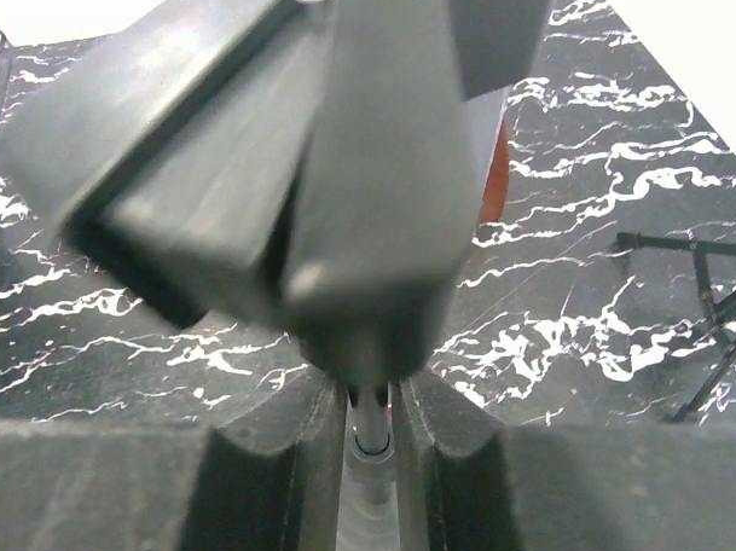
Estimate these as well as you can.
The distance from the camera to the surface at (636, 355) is 34.3 centimeters.
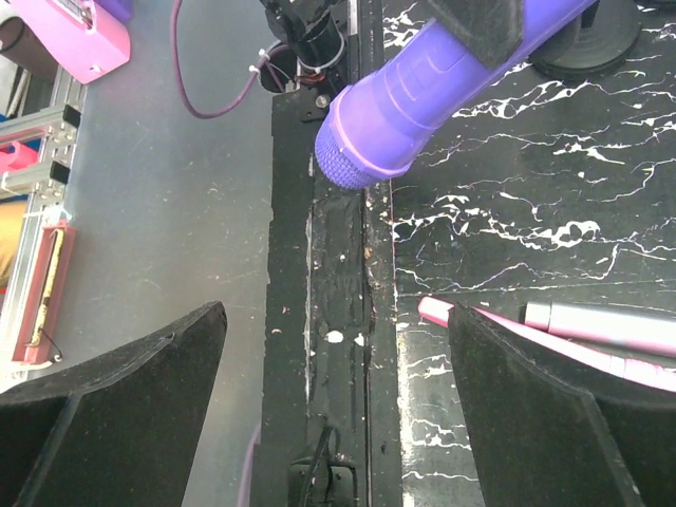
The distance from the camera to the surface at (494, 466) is 10.5 centimeters.
